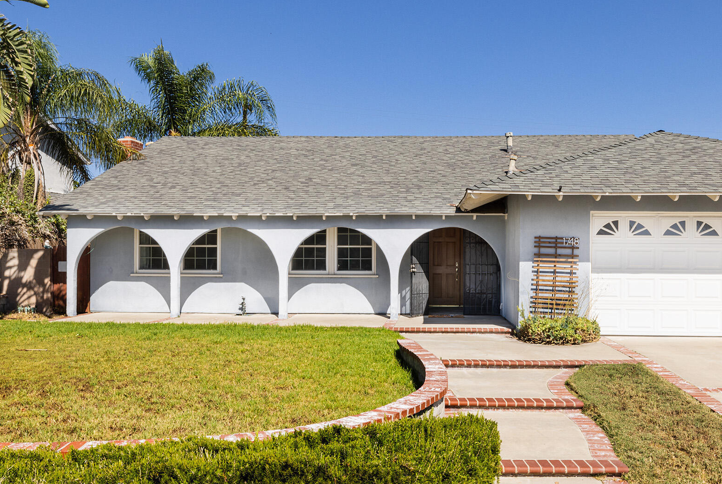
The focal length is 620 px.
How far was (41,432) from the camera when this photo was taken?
551 cm

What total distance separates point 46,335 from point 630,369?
992 centimetres

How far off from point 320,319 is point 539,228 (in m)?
5.45

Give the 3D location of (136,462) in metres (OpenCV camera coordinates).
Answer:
(-1.30, 1.29, 3.59)

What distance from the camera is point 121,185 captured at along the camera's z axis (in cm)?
1633

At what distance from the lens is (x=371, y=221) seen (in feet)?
47.1

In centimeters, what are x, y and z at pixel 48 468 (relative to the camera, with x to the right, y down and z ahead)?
(-178, 130, 356)

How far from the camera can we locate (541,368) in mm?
8757

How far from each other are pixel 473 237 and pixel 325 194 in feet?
12.7

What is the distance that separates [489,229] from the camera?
14141 millimetres

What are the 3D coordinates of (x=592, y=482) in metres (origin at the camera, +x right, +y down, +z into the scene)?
(1.98, 2.05, 5.06)

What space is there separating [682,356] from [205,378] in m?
7.30

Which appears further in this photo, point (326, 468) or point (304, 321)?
point (304, 321)

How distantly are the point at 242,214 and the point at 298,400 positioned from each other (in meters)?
8.36

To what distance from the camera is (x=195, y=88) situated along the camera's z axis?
25.9 metres

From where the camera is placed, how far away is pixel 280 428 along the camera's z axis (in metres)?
4.96

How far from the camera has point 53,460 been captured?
371 centimetres

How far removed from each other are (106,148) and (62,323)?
7.78m

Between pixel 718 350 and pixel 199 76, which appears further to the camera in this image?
pixel 199 76

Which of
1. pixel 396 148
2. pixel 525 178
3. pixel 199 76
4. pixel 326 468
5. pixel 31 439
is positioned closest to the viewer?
pixel 326 468

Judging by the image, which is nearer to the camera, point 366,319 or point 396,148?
point 366,319

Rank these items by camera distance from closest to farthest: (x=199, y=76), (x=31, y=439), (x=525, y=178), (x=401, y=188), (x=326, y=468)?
(x=326, y=468), (x=31, y=439), (x=525, y=178), (x=401, y=188), (x=199, y=76)

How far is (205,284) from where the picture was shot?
15603mm
